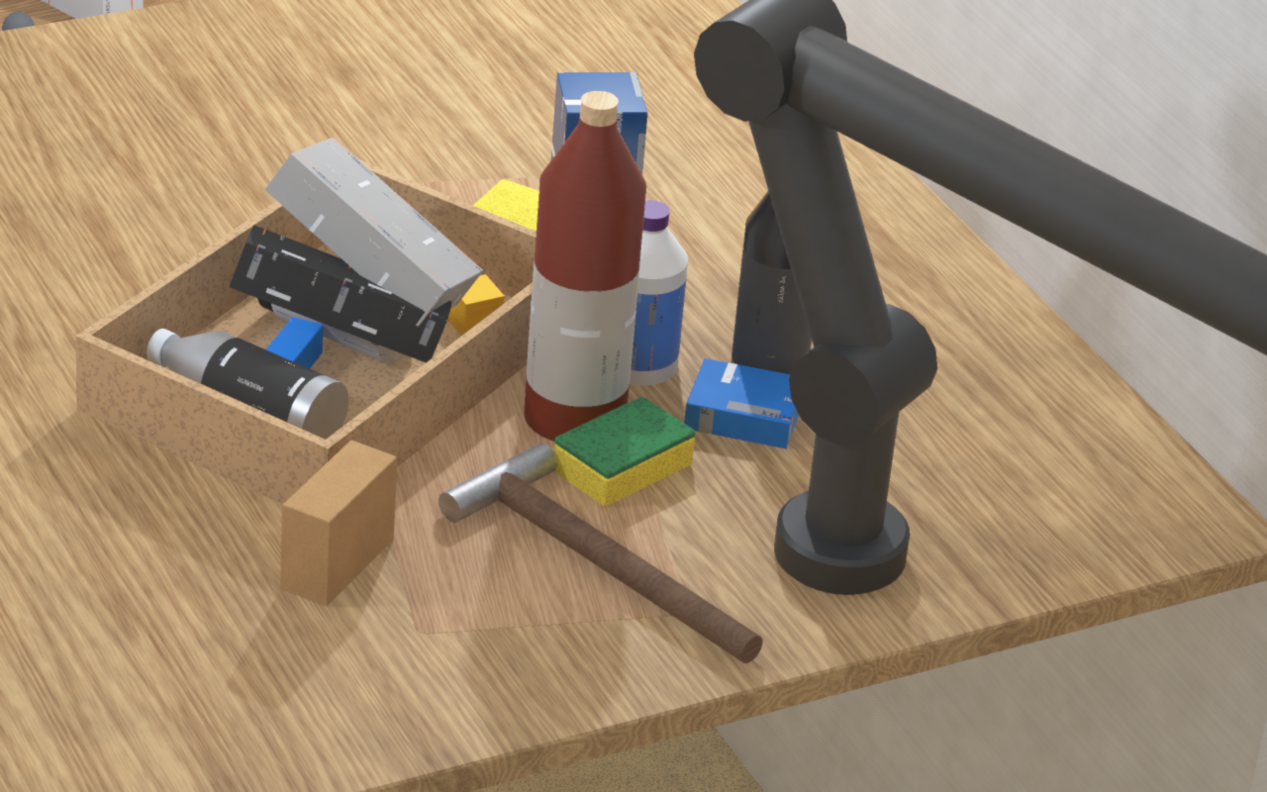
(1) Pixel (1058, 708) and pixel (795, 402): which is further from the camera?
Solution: Pixel (1058, 708)
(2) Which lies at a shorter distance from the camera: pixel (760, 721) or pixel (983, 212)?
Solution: Pixel (983, 212)
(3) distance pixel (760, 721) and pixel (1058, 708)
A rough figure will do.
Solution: About 0.7 metres
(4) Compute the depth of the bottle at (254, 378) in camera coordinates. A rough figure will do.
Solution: About 3.0 metres
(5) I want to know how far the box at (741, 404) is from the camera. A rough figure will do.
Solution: About 3.1 metres
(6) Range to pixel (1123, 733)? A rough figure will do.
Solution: About 3.4 metres
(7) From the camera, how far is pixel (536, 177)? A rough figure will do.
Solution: About 3.4 metres
